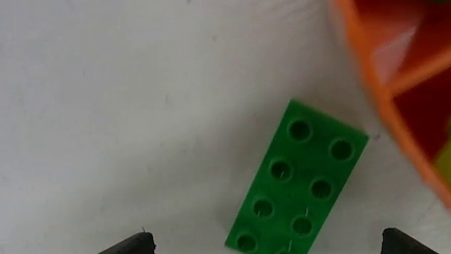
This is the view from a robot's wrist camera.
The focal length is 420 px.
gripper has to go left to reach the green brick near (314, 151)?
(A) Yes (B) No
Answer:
B
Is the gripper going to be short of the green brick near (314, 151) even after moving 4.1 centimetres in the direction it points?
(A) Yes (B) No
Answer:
B
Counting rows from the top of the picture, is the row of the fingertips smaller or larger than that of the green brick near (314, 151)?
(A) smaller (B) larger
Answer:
B
